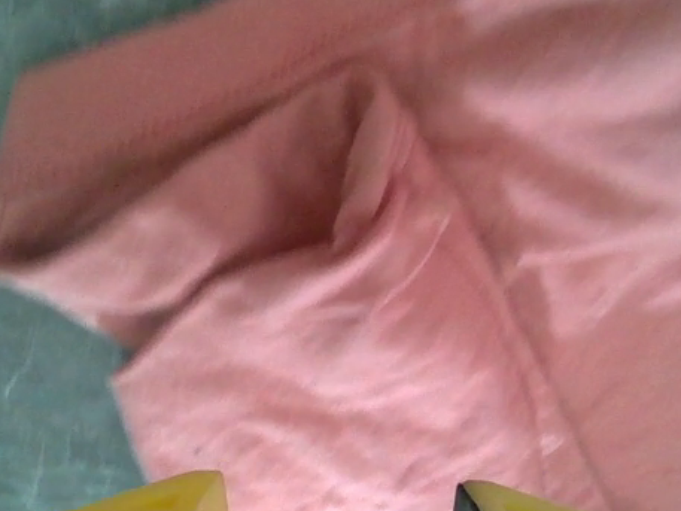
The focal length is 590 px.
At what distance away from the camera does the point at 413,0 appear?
0.138m

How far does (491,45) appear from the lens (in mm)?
143

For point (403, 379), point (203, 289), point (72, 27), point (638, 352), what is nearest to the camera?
point (72, 27)

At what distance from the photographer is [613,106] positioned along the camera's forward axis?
0.144 metres

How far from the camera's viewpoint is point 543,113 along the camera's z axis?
0.479ft

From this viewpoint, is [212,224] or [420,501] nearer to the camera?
[212,224]

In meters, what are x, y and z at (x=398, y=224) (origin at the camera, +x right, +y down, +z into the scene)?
(0.013, -0.007, 0.134)

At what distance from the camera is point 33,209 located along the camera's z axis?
0.126 meters

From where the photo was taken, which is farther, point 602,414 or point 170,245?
point 602,414

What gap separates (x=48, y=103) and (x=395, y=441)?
14.8cm

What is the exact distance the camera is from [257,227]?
0.455 ft

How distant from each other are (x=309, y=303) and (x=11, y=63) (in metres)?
0.082

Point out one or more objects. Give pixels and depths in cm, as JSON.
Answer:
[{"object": "red cloth", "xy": [459, 236], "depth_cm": 15.7}]

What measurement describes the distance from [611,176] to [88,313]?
13.6cm

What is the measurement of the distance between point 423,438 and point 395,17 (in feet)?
0.451

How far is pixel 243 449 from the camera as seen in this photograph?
0.632ft

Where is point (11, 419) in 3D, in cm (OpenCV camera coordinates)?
(-9.7, 4.8, 16.7)

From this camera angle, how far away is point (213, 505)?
0.086m
